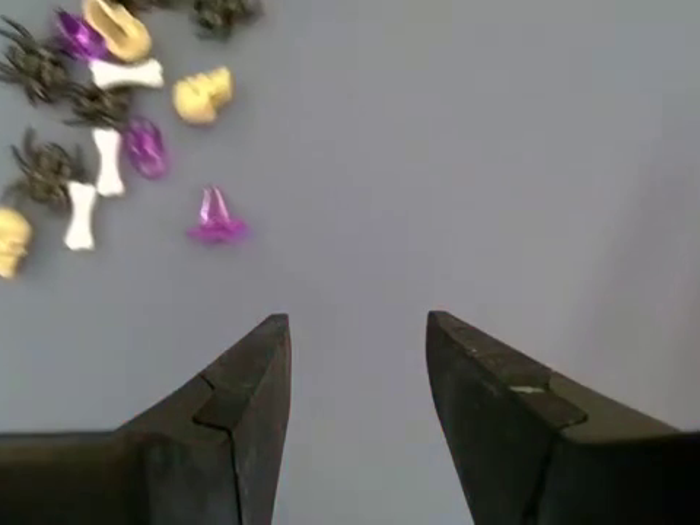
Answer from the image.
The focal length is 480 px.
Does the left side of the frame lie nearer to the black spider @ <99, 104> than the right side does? yes
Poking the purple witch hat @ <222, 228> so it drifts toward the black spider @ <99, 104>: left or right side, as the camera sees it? right
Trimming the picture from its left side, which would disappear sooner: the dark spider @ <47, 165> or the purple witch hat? the dark spider
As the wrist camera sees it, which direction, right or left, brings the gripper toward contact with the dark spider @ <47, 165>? left
